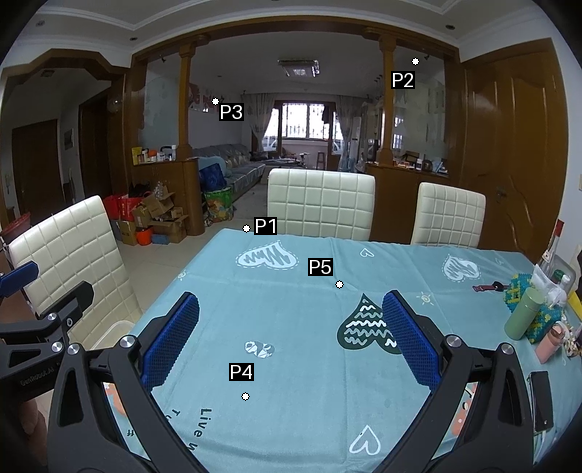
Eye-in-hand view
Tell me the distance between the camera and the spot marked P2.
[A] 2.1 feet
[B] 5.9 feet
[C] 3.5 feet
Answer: [B]
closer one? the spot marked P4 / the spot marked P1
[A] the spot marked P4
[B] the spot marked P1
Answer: [A]
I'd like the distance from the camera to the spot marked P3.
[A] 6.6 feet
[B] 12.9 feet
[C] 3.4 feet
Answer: [B]
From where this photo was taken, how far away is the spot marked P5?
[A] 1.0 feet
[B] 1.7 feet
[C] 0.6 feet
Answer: [B]
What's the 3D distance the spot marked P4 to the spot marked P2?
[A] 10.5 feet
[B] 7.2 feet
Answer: [A]
